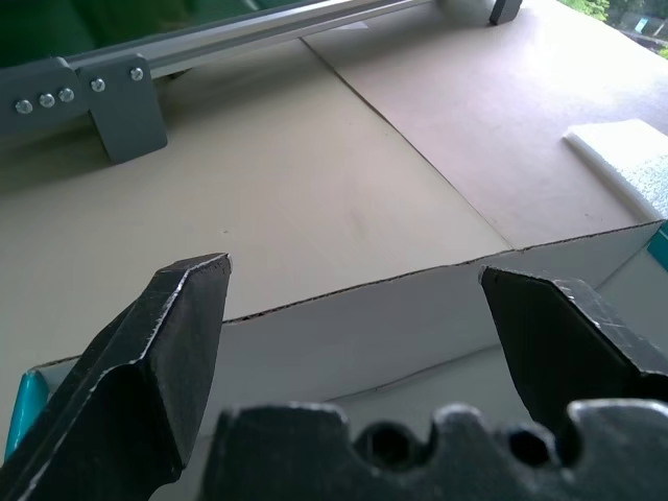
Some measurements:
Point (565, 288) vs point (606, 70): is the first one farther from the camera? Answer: No
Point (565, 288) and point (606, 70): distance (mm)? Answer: 476 millimeters
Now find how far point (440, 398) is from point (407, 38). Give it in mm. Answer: 377 millimeters
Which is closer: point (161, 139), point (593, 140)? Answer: Point (161, 139)
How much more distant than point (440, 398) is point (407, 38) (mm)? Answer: 231 millimeters
